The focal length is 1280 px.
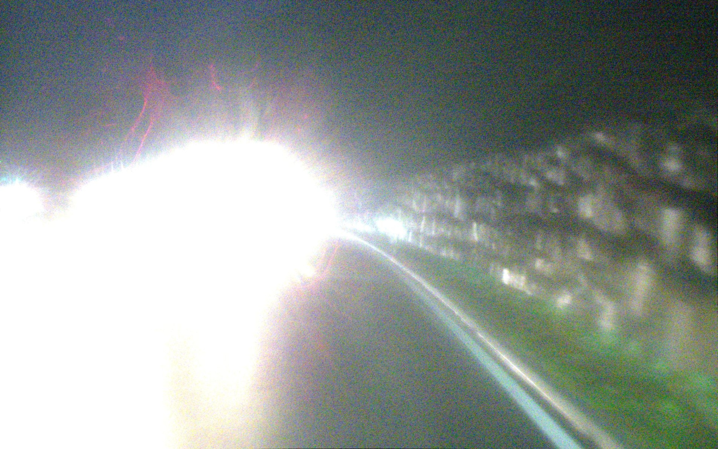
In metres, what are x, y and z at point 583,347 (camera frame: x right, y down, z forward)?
(2.15, 1.20, 12.18)

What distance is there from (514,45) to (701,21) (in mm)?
29534

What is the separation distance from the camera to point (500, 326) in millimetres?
14818

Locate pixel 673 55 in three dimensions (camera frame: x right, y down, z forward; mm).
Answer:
(7076, -3650, 28615)

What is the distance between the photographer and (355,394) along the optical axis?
400 inches

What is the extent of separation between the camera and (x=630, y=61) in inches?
1228

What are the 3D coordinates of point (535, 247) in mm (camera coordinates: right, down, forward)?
(2511, 378, 17975)

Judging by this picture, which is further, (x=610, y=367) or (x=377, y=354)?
(x=377, y=354)

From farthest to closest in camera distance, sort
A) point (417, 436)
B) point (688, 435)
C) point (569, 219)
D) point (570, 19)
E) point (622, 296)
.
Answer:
point (570, 19)
point (569, 219)
point (622, 296)
point (417, 436)
point (688, 435)

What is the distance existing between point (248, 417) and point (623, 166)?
5793 mm

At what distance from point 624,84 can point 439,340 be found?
21.4 metres

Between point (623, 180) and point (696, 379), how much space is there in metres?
4.10

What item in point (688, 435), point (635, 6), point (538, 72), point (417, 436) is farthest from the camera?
point (538, 72)

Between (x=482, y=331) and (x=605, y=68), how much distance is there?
21.4m

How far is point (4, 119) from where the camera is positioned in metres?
43.1

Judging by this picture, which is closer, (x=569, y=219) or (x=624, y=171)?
(x=624, y=171)

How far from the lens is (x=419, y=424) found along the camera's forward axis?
9.05 metres

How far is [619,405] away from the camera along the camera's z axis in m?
9.05

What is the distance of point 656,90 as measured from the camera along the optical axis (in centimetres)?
2829

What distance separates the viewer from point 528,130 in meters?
46.1

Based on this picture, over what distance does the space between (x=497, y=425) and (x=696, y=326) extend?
1.73m

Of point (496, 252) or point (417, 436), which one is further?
point (496, 252)

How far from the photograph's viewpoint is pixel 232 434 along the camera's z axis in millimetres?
8495
